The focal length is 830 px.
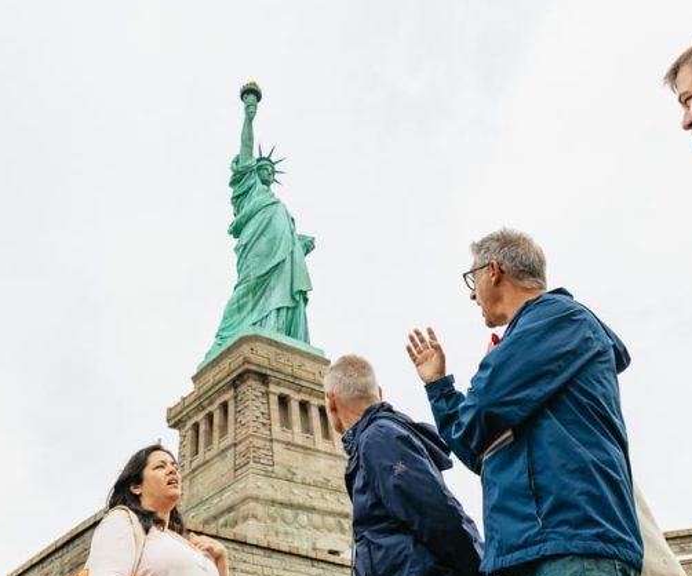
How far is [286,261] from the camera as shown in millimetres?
27530

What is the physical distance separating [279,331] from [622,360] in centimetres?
2464

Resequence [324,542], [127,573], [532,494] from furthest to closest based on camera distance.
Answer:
[324,542] > [127,573] > [532,494]

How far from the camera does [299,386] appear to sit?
88.4 ft

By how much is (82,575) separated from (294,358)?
2397cm

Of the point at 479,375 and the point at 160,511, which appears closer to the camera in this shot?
the point at 479,375

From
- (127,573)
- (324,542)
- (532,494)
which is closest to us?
(532,494)

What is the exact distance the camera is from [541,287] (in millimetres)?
2688

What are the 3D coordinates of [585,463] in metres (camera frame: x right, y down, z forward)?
(0.62, 0.45, 2.14)

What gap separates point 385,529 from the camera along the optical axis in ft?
8.92

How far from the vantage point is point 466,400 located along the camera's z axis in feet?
7.67

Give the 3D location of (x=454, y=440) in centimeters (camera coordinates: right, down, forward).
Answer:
(32, 45, 244)

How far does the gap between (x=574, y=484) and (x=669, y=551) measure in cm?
46

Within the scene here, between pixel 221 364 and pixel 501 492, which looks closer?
pixel 501 492

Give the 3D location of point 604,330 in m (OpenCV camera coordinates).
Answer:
(0.80, 0.13, 2.56)

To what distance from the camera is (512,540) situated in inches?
83.4

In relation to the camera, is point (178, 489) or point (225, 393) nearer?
point (178, 489)

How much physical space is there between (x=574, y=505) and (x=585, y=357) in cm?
44

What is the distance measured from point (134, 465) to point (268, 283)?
24.2m

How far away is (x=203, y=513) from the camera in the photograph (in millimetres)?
25204

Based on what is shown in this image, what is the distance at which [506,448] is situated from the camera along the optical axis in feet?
7.49

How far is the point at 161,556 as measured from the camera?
2.97m

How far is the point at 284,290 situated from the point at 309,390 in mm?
3415
